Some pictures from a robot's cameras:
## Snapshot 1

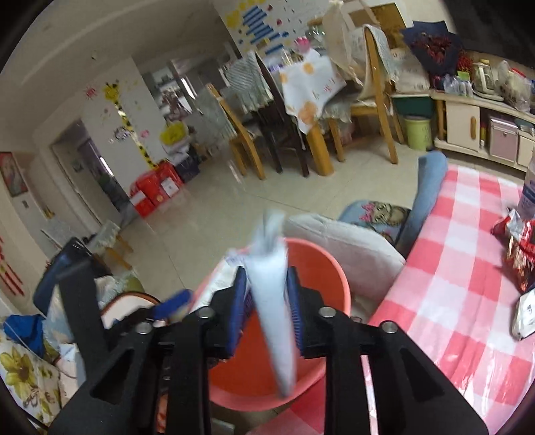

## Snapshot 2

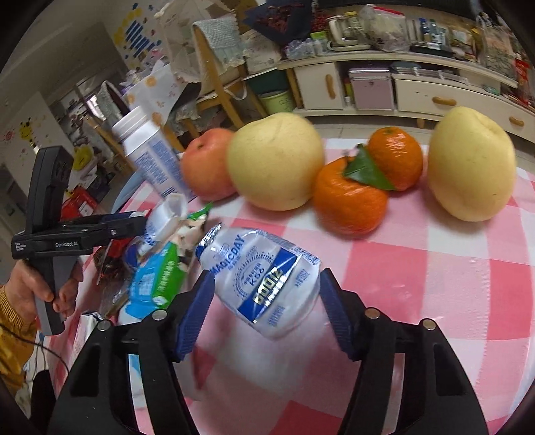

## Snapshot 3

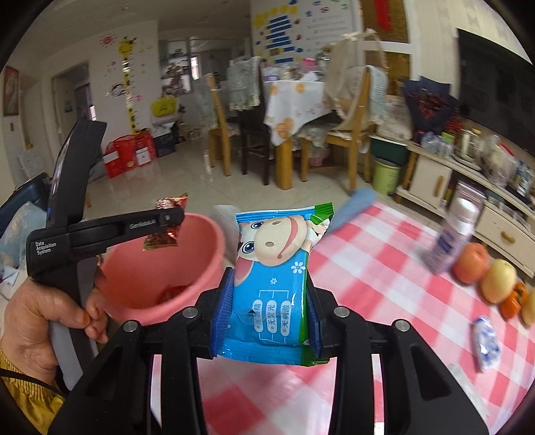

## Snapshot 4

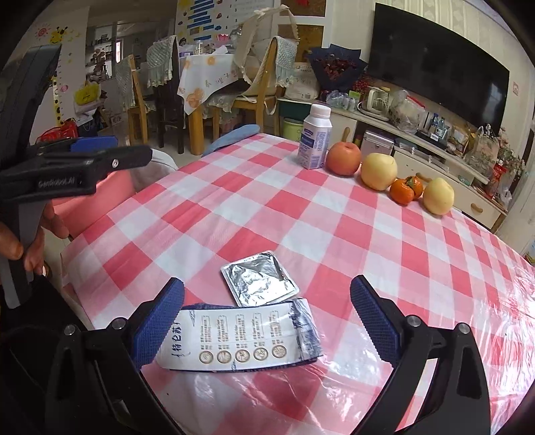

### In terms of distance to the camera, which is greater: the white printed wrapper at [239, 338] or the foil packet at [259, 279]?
The foil packet is further away.

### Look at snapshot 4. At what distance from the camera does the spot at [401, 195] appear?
The spot at [401, 195] sits about 0.35 m away.

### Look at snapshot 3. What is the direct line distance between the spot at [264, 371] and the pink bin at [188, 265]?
It's about 0.28 m.

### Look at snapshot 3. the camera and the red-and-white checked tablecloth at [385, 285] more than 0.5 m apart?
no

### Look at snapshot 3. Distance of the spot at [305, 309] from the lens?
Approximately 0.09 m.

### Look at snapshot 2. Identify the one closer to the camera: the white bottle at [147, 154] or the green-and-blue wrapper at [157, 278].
The green-and-blue wrapper is nearer the lens.

